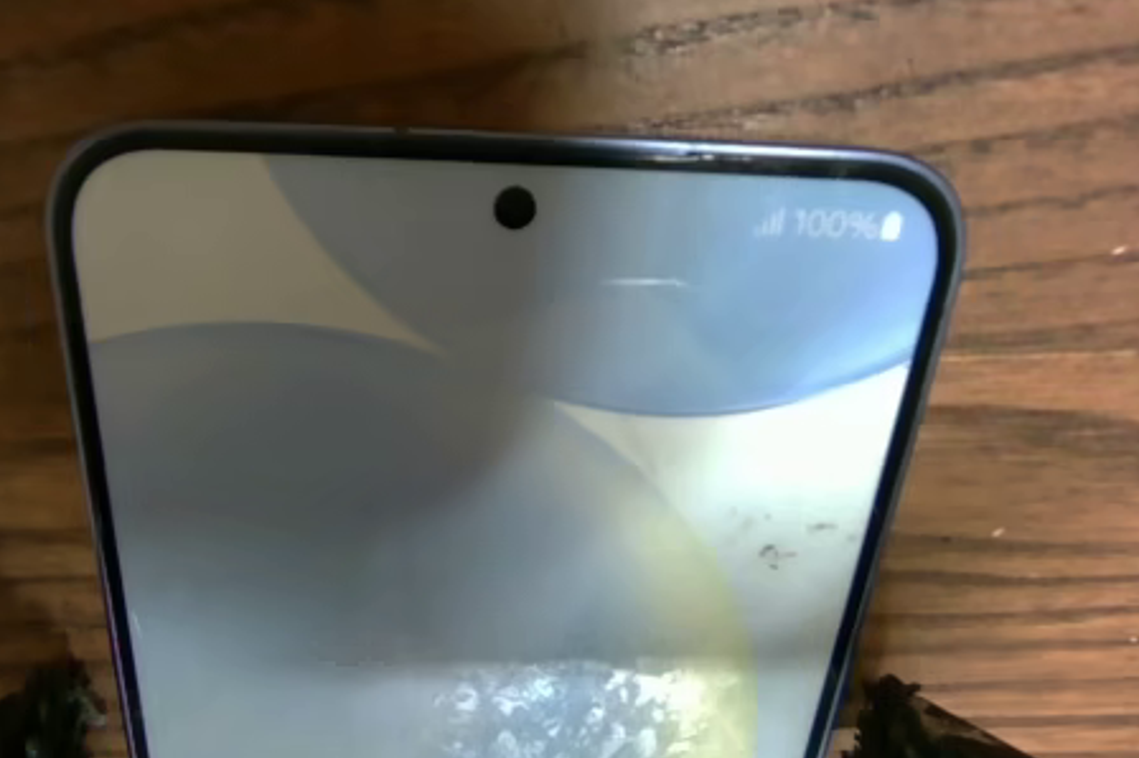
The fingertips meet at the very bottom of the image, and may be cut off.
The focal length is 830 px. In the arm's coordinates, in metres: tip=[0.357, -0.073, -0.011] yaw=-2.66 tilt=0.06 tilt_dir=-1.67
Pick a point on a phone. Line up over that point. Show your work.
Phone: pixel (499, 375)
Going straight down, the gripper lands at: (467, 729)
Gap right in the picture ≈ 0.003 m
Gap up in the picture ≈ 0.042 m
Picture right, in the arm's axes = (cos(yaw), sin(yaw)) = (cos(-2.66), sin(-2.66)) = (-0.886, -0.463)
Picture up, in the arm's axes = (-sin(yaw), cos(yaw)) = (0.463, -0.886)
Move = gap right × picture right + gap up × picture up = 0.003 × (-0.886, -0.463) + 0.042 × (0.463, -0.886) = (0.017, -0.039) m
New position = tip + move = (0.357, -0.073) + (0.017, -0.039) = (0.374, -0.112) m
Length of the move = √(0.017² + (-0.039)²) = 0.043 m
Lined up to begin with (within 0.02 m)? 0.043 ≥ 0.02, so no
